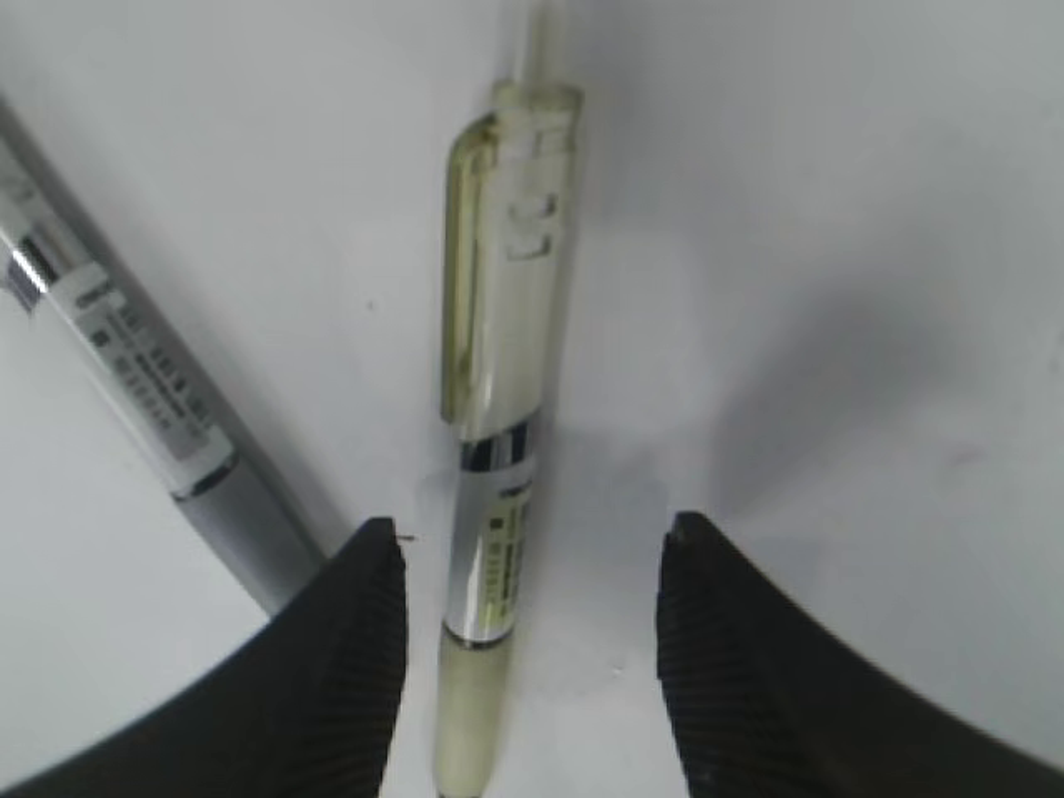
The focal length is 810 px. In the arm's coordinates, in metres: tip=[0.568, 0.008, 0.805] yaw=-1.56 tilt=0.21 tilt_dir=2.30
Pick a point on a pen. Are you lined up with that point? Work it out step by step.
Pen: at (60, 286)
Spot straight below the gripper: (528, 534)
Error right in the image ≈ -0.064 m
Error up in the image ≈ 0.037 m
Image right, in the arm's axes = (cos(yaw), sin(yaw)) = (cos(-1.56), sin(-1.56)) = (0.011, -1.000)
Image up, in the arm's axes = (-sin(yaw), cos(yaw)) = (1.000, 0.011)
Move = error right × image right + error up × image up = -0.064 × (0.011, -1.000) + 0.037 × (1.000, 0.011) = (0.036, 0.064) m
New position = tip + move = (0.568, 0.008) + (0.036, 0.064) = (0.604, 0.072) m
Length of the move = √(0.036² + 0.064²) = 0.073 m
Lined up (within 0.02 m)? 0.073 ≥ 0.02, so no
